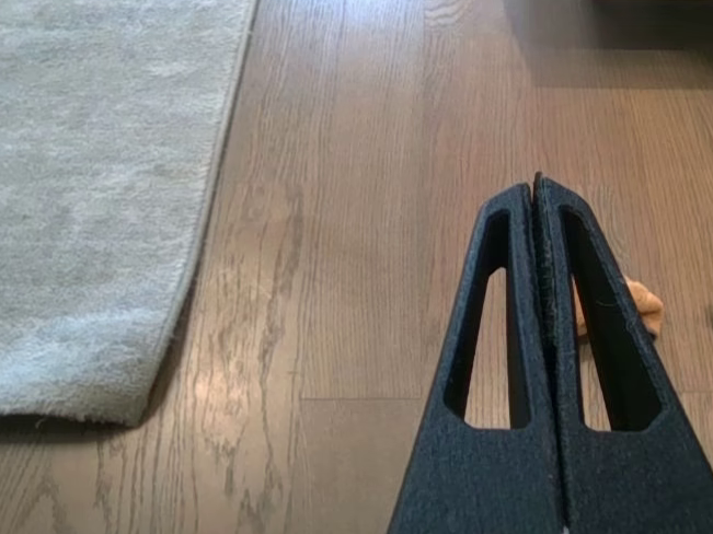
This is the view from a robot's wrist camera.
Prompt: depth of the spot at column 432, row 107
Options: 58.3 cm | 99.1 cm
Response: 99.1 cm

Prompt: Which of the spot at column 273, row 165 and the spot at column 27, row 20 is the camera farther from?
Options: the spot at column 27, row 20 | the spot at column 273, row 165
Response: the spot at column 27, row 20

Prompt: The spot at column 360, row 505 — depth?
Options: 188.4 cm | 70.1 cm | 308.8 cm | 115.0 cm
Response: 70.1 cm

